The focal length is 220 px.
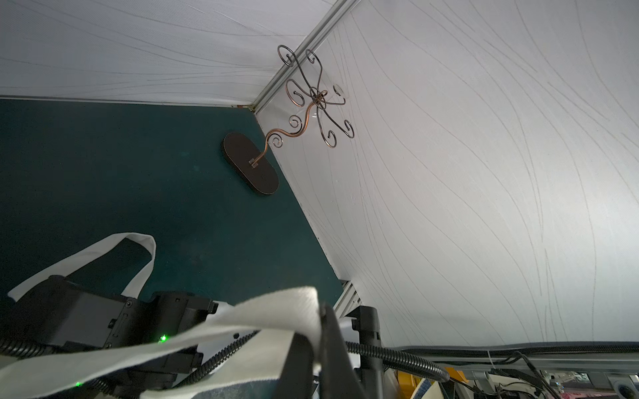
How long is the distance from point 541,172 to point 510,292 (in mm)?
295

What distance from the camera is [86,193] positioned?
41.0 centimetres

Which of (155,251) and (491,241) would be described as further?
(491,241)

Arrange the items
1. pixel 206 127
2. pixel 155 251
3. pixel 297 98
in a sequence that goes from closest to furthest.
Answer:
1. pixel 155 251
2. pixel 206 127
3. pixel 297 98

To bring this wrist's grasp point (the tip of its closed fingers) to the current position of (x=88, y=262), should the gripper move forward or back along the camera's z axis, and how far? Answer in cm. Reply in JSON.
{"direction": "forward", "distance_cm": 28.1}

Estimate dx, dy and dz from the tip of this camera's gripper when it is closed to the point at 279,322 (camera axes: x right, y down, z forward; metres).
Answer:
(-0.015, -0.002, -0.007)

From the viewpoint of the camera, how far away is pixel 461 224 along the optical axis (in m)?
0.595

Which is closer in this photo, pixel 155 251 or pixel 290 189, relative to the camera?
pixel 155 251

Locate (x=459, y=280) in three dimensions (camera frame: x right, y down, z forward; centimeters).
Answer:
(40.6, 23.1, 63.4)

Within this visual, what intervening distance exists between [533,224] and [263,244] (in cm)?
66.9

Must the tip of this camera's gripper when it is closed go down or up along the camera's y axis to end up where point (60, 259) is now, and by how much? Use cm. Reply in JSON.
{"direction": "down", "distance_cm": 4.9}

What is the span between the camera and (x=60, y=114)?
427 mm

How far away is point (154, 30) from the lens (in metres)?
0.432

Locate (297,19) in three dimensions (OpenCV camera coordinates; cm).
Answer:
(-5.1, -44.2, 60.8)

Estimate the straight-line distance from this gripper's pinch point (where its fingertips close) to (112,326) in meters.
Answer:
0.253

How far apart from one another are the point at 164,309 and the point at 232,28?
1.819 ft

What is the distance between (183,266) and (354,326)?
1.243 feet

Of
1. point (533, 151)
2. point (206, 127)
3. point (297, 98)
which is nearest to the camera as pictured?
point (533, 151)

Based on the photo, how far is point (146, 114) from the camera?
1.793 ft

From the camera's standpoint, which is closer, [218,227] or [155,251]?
[155,251]

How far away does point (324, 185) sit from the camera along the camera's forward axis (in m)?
0.809

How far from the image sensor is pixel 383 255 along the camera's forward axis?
2.444ft

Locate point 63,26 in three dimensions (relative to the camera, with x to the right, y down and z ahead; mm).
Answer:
(-403, -250, 355)

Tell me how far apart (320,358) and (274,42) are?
732 mm

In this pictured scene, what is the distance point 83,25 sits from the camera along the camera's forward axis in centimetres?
36.7

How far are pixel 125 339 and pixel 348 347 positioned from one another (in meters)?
0.237

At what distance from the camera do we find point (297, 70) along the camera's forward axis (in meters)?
0.746
